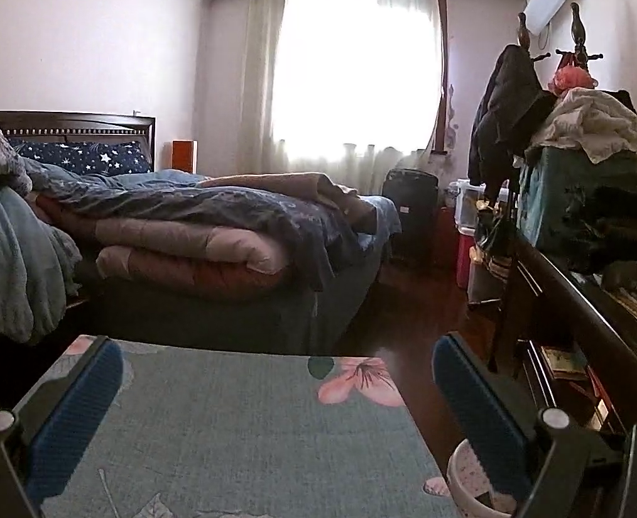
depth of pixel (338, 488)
~0.40 m.
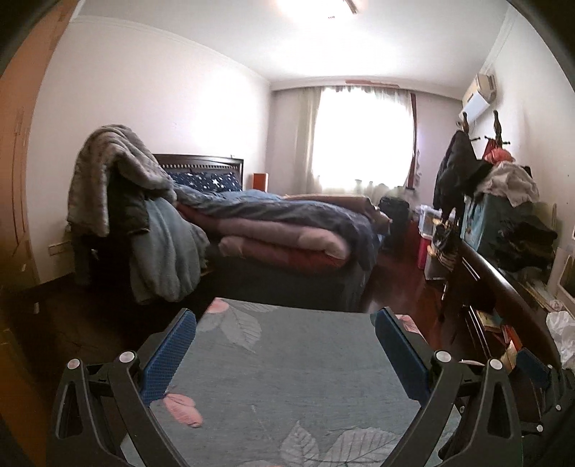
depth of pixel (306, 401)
~0.31 m.
